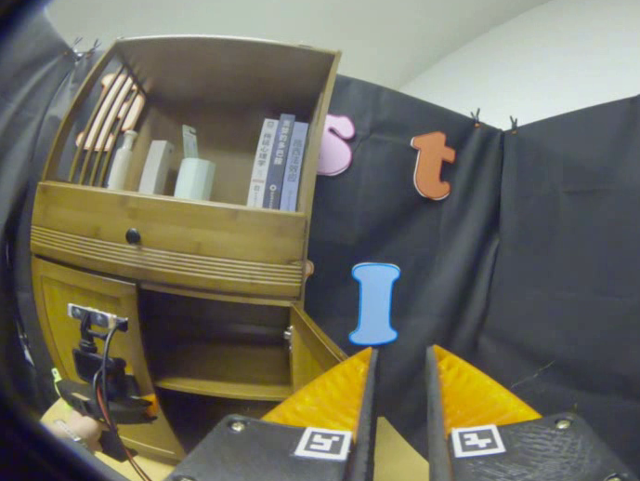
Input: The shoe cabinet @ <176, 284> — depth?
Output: About 17.0 inches.
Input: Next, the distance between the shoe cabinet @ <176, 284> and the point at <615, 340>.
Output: About 37.5 inches.
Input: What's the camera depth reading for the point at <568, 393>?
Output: About 19.6 inches.
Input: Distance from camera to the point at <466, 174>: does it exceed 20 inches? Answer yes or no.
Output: Yes.
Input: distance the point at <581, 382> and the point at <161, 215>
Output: About 40.3 inches.
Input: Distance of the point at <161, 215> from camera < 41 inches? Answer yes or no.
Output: Yes.
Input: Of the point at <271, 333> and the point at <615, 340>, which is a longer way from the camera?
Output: The point at <271, 333>.
